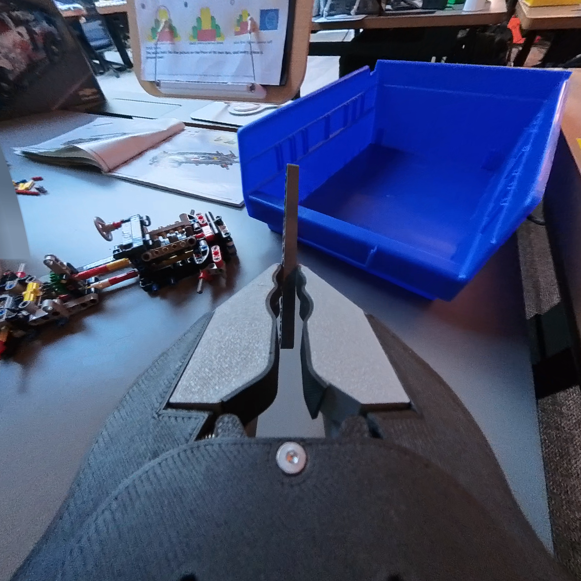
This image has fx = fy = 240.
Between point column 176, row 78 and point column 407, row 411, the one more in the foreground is point column 407, row 411.
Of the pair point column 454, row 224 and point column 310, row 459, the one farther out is point column 454, row 224.
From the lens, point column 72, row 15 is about 2899 mm away.
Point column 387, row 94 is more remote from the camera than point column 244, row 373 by 278 mm.
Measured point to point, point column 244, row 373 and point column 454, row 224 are 292 mm apart.
